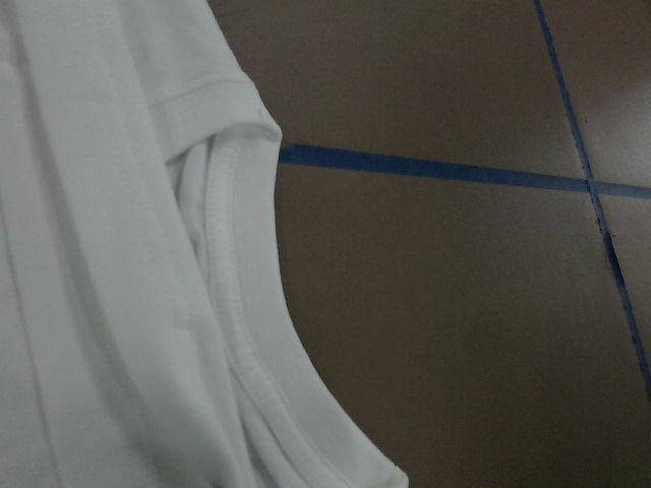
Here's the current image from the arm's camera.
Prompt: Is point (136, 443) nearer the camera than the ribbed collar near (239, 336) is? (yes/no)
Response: Yes

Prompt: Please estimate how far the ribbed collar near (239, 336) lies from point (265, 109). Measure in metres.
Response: Around 0.098 m

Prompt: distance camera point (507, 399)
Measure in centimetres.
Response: Around 23.4 cm

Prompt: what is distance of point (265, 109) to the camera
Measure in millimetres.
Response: Around 202 mm

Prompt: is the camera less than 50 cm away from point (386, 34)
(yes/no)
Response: Yes

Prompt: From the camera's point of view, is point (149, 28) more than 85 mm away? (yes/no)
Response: Yes

